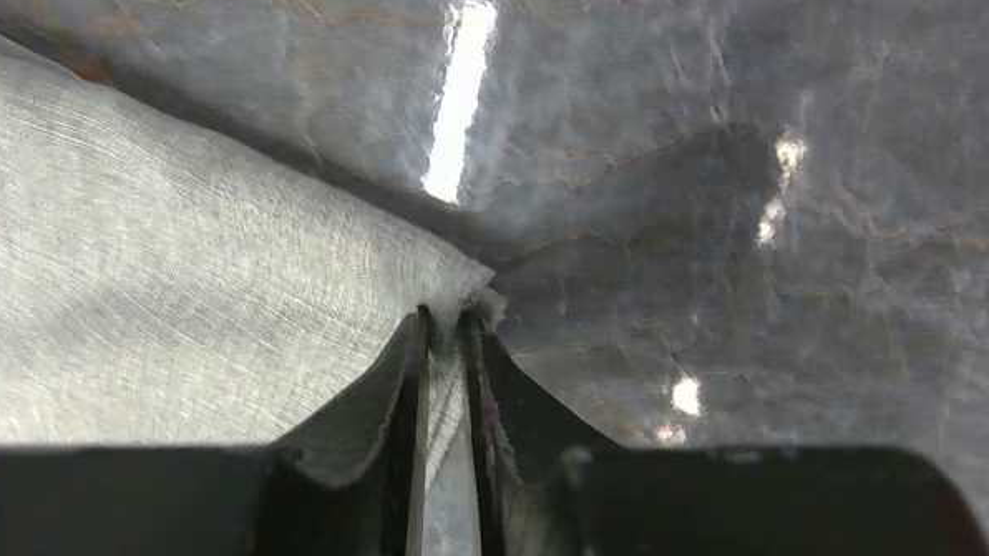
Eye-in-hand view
- Please report the left/right offset of the cloth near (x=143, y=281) from the gripper.
- 8.2 cm left
- What is the depth gap between the gripper fingertips and the cloth, along the approach direction only?
- 2.5 cm
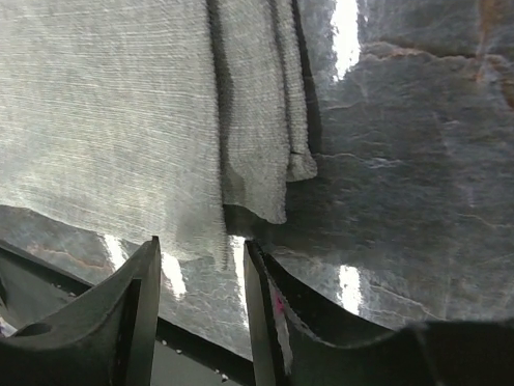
- Please report the left/right offset of the cloth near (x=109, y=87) from the gripper.
- 3.5 cm left
- What is the depth gap between the gripper fingertips and the cloth, along the approach direction only?
- 4.9 cm
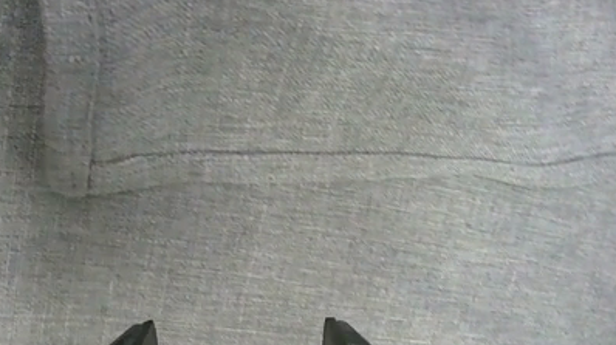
- Please report the left/right offset of the cloth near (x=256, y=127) from the gripper.
- 0.5 cm right
- What is the depth gap between the gripper fingertips and the cloth, along the approach direction only?
- 6.0 cm
